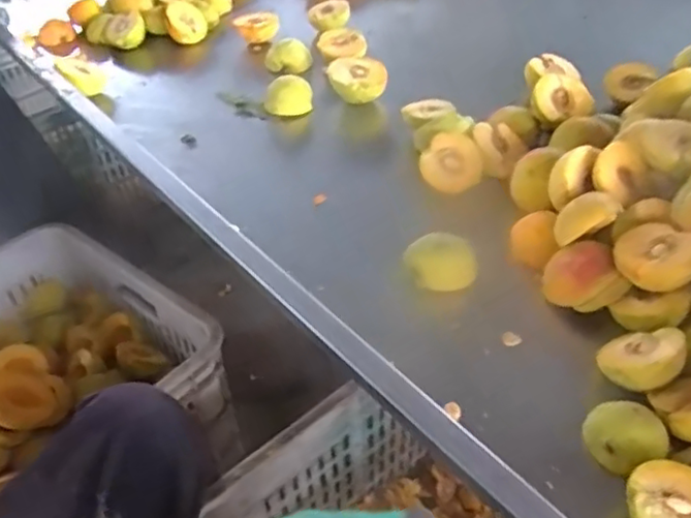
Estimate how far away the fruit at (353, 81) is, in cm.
80.9
